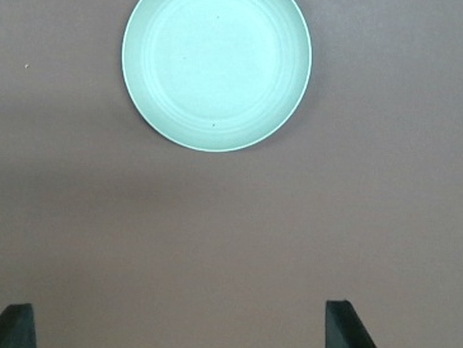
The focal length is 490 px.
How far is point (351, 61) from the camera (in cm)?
60.5
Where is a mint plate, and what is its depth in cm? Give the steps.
Location: (215, 55)
Endpoints: (121, 56), (310, 56)
Span in pixels = 310 - 121 = 189 px
True span ≈ 22.7 cm
Depth = focal length · true span / span in pixels = 490 · 22.7 / 189 = 58.9 cm
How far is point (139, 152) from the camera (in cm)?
62.7
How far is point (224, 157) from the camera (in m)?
0.626
